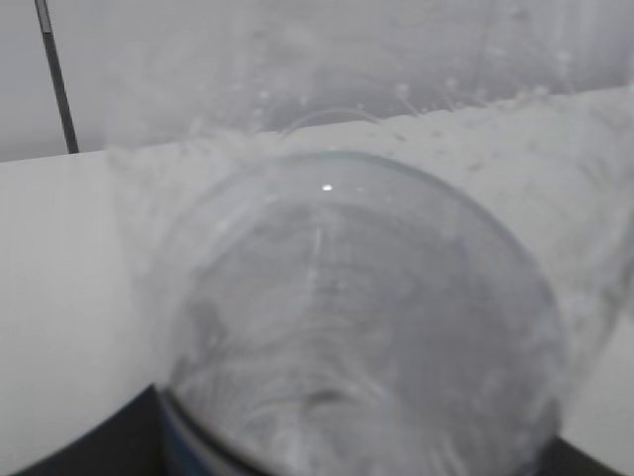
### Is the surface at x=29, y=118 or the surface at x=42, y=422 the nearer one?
The surface at x=42, y=422 is closer to the camera.

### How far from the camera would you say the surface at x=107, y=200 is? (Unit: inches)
About 11.2 in from the camera.

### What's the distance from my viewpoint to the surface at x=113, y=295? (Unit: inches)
Its depth is about 8.8 in.

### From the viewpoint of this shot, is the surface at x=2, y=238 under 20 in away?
yes

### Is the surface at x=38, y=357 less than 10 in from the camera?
yes

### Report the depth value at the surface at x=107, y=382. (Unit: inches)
7.3 in, roughly.

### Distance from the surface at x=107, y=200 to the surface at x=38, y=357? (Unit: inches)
Best guess: 4.6 in.

